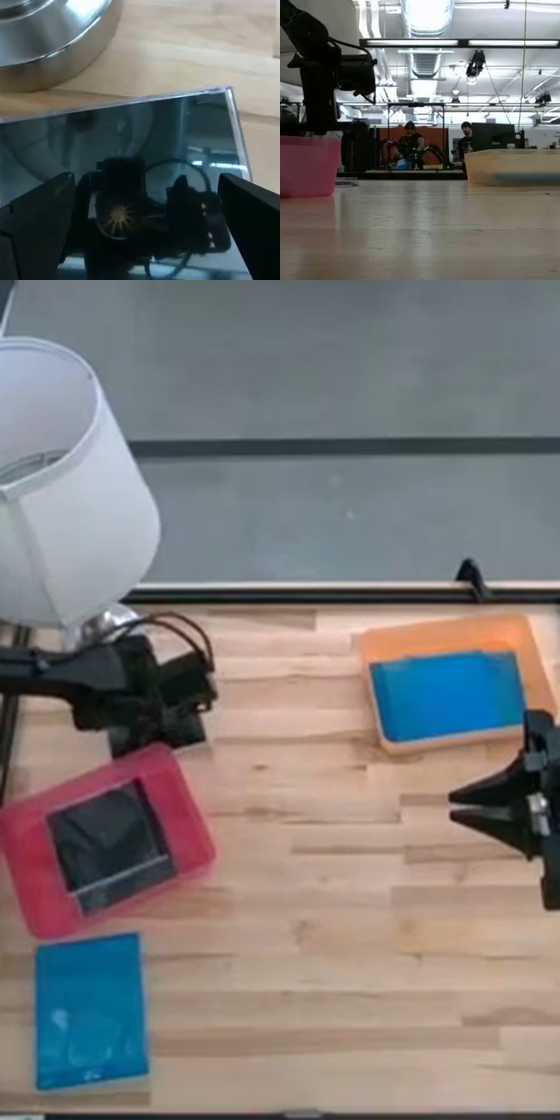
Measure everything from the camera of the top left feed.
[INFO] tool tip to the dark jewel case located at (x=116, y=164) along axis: 4.1 centimetres
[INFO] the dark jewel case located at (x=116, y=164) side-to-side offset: left 1.6 centimetres
